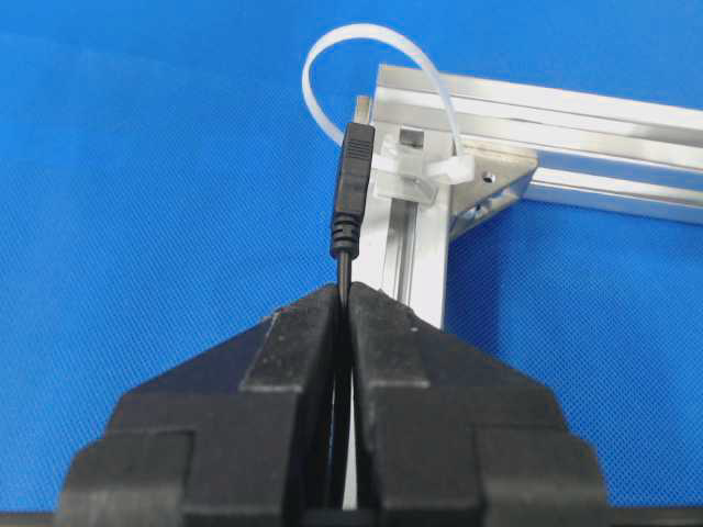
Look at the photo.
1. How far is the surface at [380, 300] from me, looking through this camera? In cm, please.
Around 14.0 centimeters.
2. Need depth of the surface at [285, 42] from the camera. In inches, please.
Around 11.0 inches.
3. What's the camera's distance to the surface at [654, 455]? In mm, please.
Around 206 millimeters.
